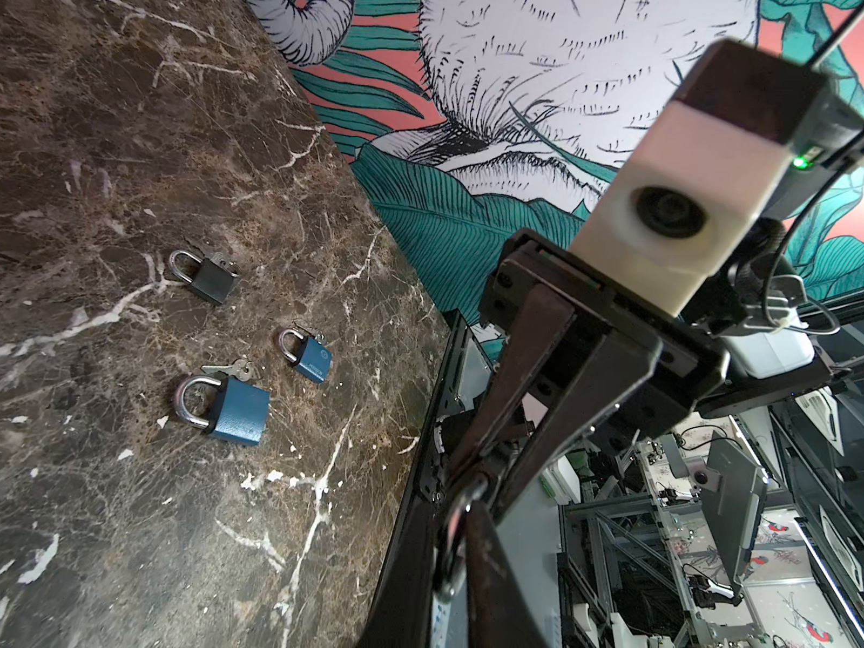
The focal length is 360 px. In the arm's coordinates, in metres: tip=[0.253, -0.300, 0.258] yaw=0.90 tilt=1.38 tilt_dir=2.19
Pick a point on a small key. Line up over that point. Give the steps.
Small key: pixel (237, 370)
Going straight down, the gripper lands at: (60, 613)
Gap right in the picture ≈ 0.031 m
Gap up in the picture ≈ 0.164 m
Picture right, in the arm's axes = (cos(yaw), sin(yaw)) = (cos(0.90), sin(0.90)) = (0.622, 0.783)
Picture up, in the arm's axes = (-sin(yaw), cos(yaw)) = (-0.783, 0.622)
Move = gap right × picture right + gap up × picture up = 0.031 × (0.622, 0.783) + 0.164 × (-0.783, 0.622) = (-0.109, 0.126) m
New position = tip + move = (0.253, -0.300) + (-0.109, 0.126) = (0.144, -0.174) m
Distance to move = √((-0.109)² + 0.126²) = 0.167 m
Lined up before the move (within 0.02 m)? 0.167 ≥ 0.02, so no
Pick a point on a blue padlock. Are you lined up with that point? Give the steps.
Blue padlock: pixel (237, 414)
Going straight down, the gripper lands at: (60, 613)
Gap right in the picture ≈ 0.040 m
Gap up in the picture ≈ 0.121 m
Picture right, in the arm's axes = (cos(yaw), sin(yaw)) = (cos(0.90), sin(0.90)) = (0.622, 0.783)
Picture up, in the arm's axes = (-sin(yaw), cos(yaw)) = (-0.783, 0.622)
Move = gap right × picture right + gap up × picture up = 0.040 × (0.622, 0.783) + 0.121 × (-0.783, 0.622) = (-0.070, 0.107) m
New position = tip + move = (0.253, -0.300) + (-0.070, 0.107) = (0.183, -0.193) m
Distance to move = √((-0.070)² + 0.107²) = 0.128 m
Lined up (within 0.02 m)? 0.128 ≥ 0.02, so no
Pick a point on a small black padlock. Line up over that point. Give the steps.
Small black padlock: pixel (213, 284)
Going straight down, the gripper lands at: (60, 613)
Gap right in the picture ≈ -0.022 m, after correcting for the viewing angle (in raw pixels, the point is right of the landing spot)
Gap up in the picture ≈ 0.212 m
Picture right, in the arm's axes = (cos(yaw), sin(yaw)) = (cos(0.90), sin(0.90)) = (0.622, 0.783)
Picture up, in the arm's axes = (-sin(yaw), cos(yaw)) = (-0.783, 0.622)
Move = gap right × picture right + gap up × picture up = -0.022 × (0.622, 0.783) + 0.212 × (-0.783, 0.622) = (-0.180, 0.115) m
New position = tip + move = (0.253, -0.300) + (-0.180, 0.115) = (0.073, -0.185) m
Distance to move = √((-0.180)² + 0.115²) = 0.214 m
Lined up before the move (within 0.02 m)? 0.214 ≥ 0.02, so no
